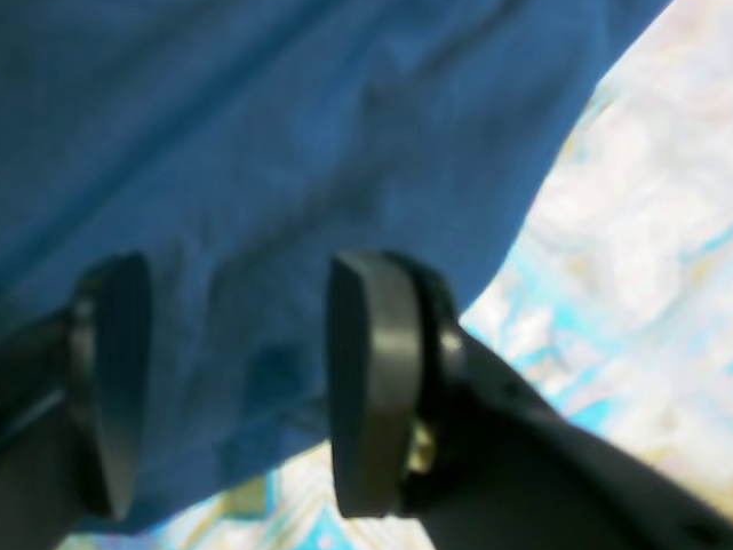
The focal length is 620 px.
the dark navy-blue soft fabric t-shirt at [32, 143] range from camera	178 millimeters
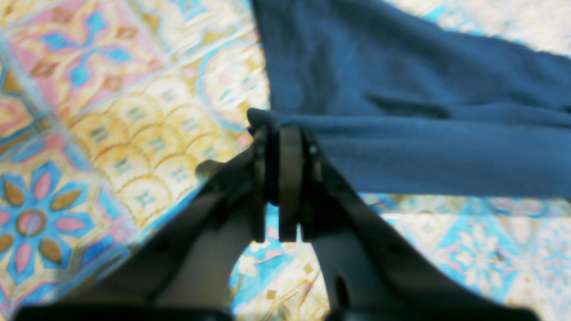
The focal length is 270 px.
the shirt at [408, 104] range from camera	262 millimeters
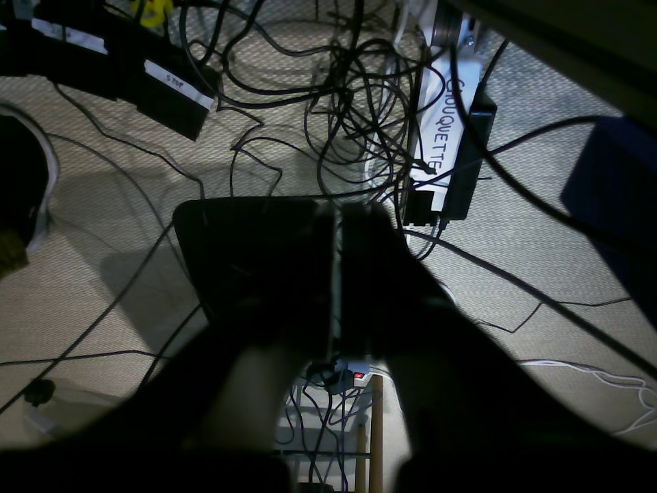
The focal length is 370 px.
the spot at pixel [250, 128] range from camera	570 millimeters
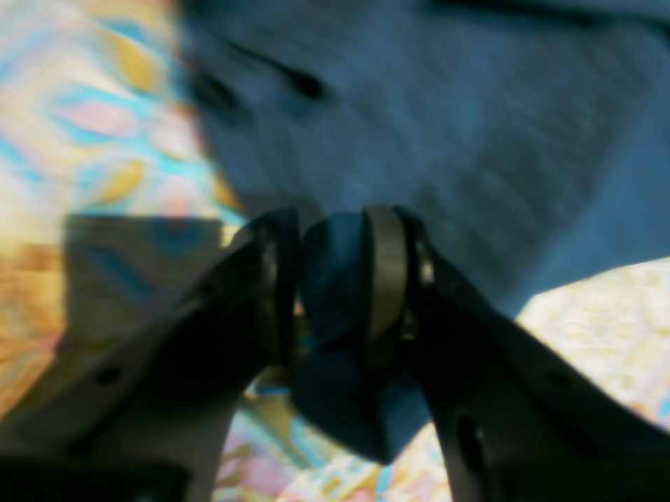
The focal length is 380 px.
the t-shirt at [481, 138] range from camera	129 millimeters
